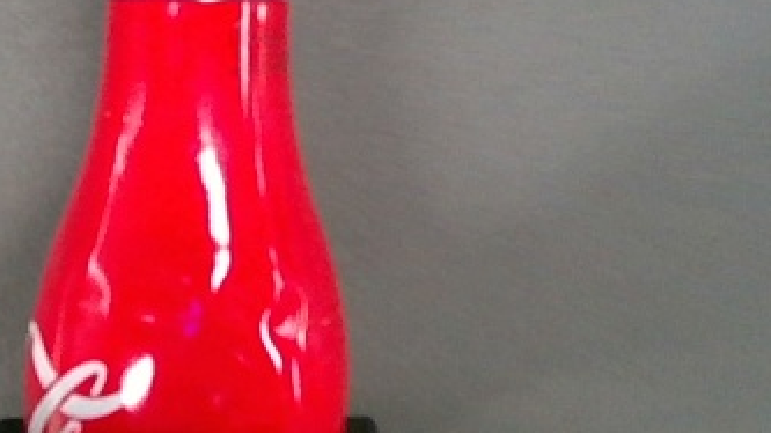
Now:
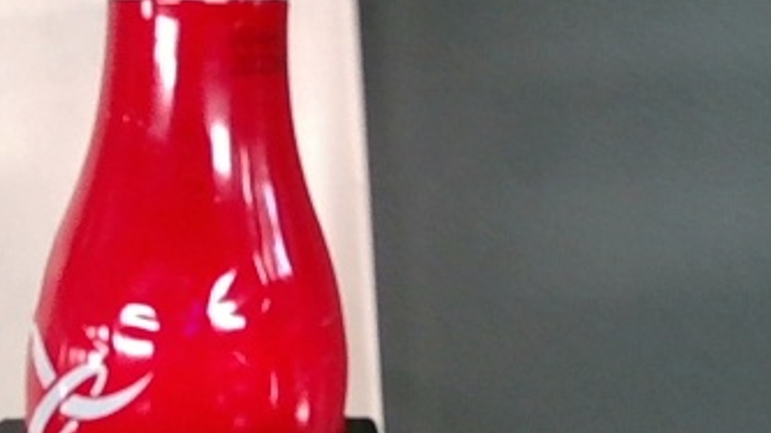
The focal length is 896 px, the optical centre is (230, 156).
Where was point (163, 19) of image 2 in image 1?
moved
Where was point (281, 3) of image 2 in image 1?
moved
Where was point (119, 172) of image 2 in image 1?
moved
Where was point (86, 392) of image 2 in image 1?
moved
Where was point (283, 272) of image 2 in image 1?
moved
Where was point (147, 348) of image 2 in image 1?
moved
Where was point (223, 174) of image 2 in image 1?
moved
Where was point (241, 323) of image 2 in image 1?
moved
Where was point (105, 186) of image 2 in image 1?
moved
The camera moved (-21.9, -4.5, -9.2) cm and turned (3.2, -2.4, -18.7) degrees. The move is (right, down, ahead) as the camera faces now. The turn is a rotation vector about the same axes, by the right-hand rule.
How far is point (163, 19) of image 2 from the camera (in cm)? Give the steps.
Match in image 1: it moved, so can't triangulate
Depth ≈ 12.1 cm
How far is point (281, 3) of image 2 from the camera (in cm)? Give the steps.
Match in image 1: it moved, so can't triangulate
Depth ≈ 12.7 cm
